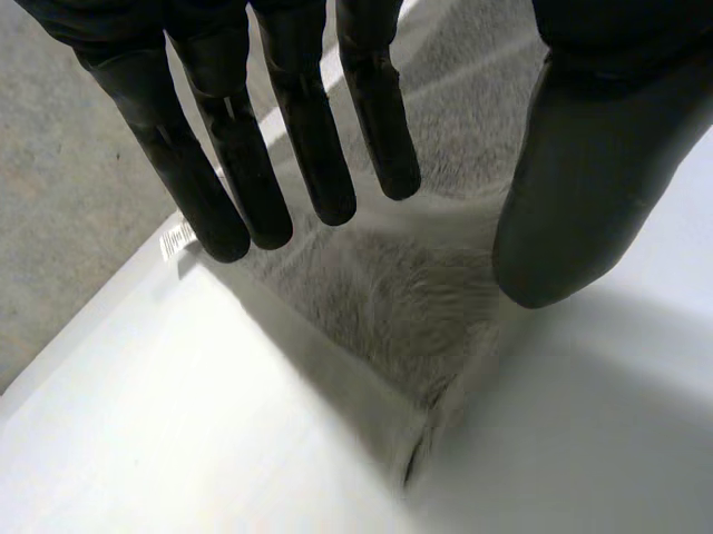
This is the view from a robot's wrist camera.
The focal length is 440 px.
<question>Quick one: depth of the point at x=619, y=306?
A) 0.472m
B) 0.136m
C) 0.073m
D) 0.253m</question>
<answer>B</answer>
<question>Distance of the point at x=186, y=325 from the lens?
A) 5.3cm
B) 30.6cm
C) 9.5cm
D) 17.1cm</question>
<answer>B</answer>
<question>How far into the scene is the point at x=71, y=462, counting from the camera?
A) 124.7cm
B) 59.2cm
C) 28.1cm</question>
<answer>C</answer>
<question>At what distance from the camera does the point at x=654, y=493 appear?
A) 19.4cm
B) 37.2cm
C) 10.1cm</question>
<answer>C</answer>
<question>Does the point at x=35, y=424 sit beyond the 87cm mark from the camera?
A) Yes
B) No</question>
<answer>B</answer>
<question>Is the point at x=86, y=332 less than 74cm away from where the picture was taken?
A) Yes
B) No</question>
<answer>A</answer>
